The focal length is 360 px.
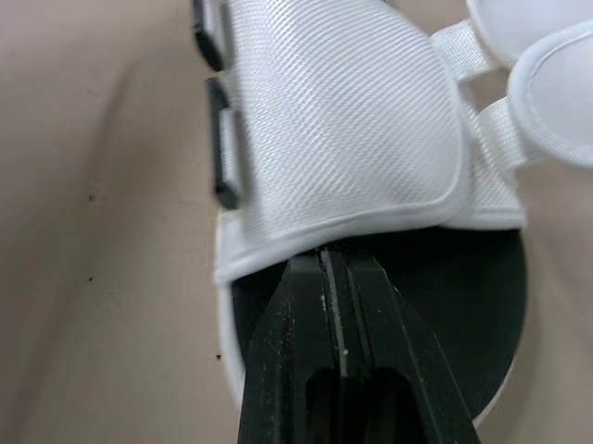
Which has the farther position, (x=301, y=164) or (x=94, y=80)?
(x=94, y=80)

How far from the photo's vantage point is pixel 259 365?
0.060m

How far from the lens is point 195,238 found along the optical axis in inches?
4.75

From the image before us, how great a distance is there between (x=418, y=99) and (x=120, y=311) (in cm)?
10.4

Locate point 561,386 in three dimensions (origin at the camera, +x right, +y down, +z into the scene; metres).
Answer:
(0.075, 0.047, 0.101)

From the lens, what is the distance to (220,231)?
0.091 metres

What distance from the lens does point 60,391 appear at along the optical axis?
3.59 inches

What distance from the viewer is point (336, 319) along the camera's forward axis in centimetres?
6.4

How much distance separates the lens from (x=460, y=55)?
4.82 inches

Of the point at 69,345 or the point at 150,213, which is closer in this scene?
the point at 69,345

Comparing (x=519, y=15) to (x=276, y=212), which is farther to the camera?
(x=519, y=15)

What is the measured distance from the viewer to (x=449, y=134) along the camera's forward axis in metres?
0.099

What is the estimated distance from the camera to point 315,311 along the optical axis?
0.066 metres

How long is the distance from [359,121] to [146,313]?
0.080 m

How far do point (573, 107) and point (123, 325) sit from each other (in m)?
0.131

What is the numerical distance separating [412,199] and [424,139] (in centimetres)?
1.8

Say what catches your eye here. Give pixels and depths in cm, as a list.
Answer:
- black footbed (464, 306): 9.8 cm

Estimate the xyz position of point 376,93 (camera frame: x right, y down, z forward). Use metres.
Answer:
(0.021, -0.034, 0.097)
